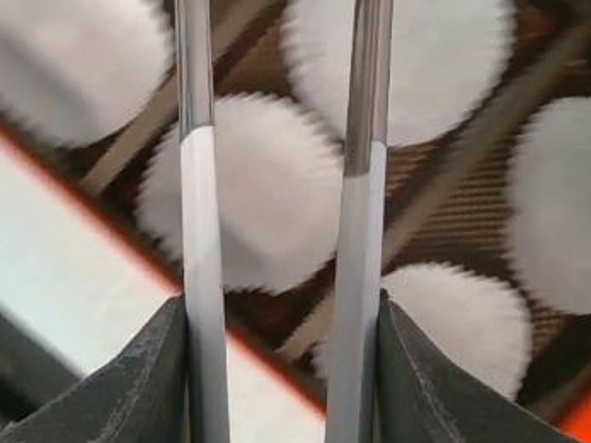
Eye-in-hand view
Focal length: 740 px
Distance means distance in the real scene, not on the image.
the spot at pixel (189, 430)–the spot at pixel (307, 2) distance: 9 inches
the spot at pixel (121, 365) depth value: 4 inches
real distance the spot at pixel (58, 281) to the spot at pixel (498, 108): 8 inches
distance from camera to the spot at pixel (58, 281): 13 inches
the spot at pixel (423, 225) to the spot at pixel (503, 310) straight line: 2 inches
